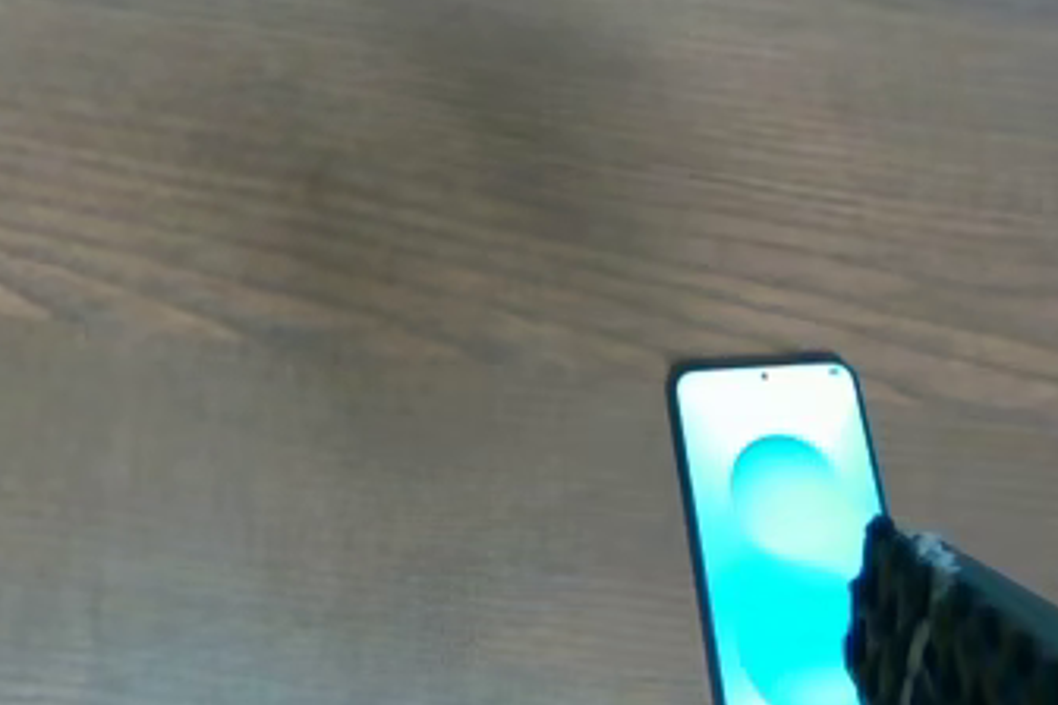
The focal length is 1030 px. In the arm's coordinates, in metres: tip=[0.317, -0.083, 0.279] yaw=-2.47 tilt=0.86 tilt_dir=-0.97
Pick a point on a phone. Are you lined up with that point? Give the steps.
Phone: at (782, 492)
Where the gripper would land, going straight down: (315, 644)
Gap right in the image ≈ 0.173 m
Gap up in the image ≈ 0.055 m
Image right, in the arm's axes = (cos(yaw), sin(yaw)) = (cos(-2.47), sin(-2.47)) = (-0.783, -0.622)
Image up, in the arm's axes = (-sin(yaw), cos(yaw)) = (0.622, -0.783)
Move = gap right * image right + gap up * image up = 0.173 * (-0.783, -0.622) + 0.055 * (0.622, -0.783) = (-0.101, -0.151) m
Goal = tip + move = (0.317, -0.083) + (-0.101, -0.151) = (0.216, -0.234) m
Distance to move = sqrt((-0.101)^2 + (-0.151)^2) = 0.182 m
Lined up (within 0.02 m)? 0.182 >= 0.02, so no
